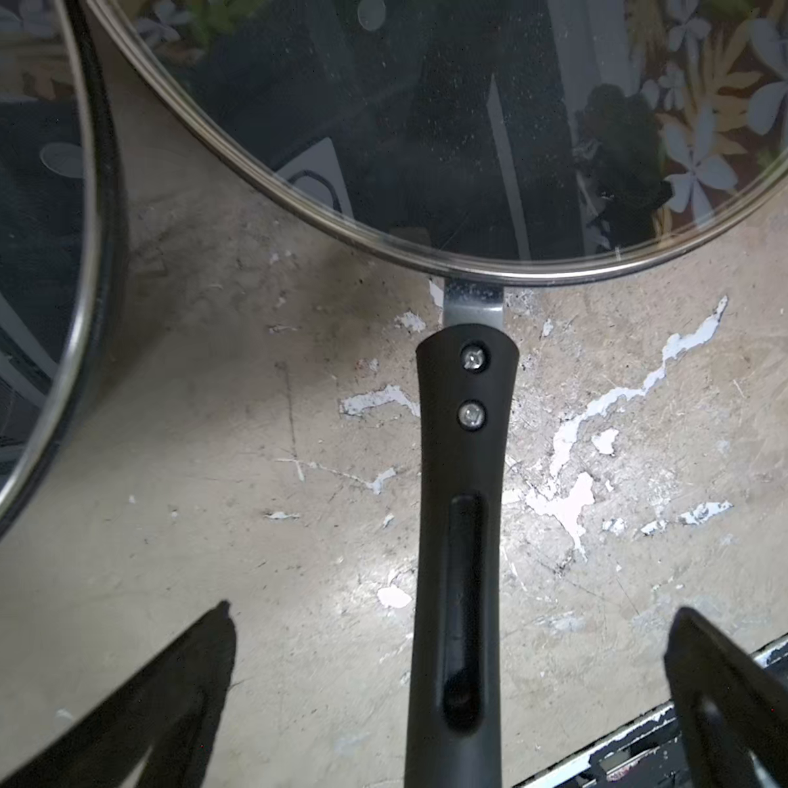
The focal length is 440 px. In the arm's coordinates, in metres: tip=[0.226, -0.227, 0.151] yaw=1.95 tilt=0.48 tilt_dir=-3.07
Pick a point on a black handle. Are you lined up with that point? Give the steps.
Black handle: at (461, 511)
Going straight down, the gripper lands at: (435, 560)
Error right in the picture ≈ 0.009 m
Error up in the picture ≈ 0.014 m
Picture right, in the arm's axes = (cos(yaw), sin(yaw)) = (cos(1.95), sin(1.95)) = (-0.370, 0.929)
Picture up, in the arm's axes = (-sin(yaw), cos(yaw)) = (-0.929, -0.370)
Move = error right · picture right + error up · picture up = 0.009 · (-0.370, 0.929) + 0.014 · (-0.929, -0.370) = (-0.016, 0.003) m
Goal = tip + move = (0.226, -0.227) + (-0.016, 0.003) = (0.210, -0.224) m
Distance to move = √((-0.016)² + 0.003²) = 0.016 m
Lined up (within 0.02 m)? 0.016 < 0.02, so yes
